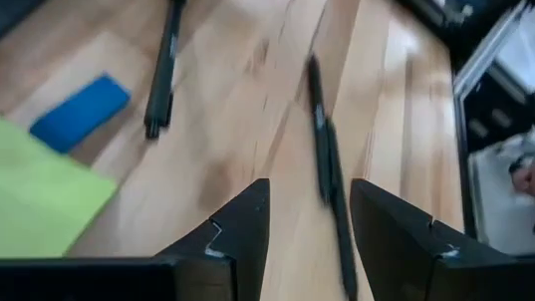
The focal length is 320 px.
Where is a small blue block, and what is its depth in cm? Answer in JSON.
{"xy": [64, 126], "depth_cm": 16.2}
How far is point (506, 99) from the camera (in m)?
0.558
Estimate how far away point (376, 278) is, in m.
0.084
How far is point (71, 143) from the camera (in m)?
0.161
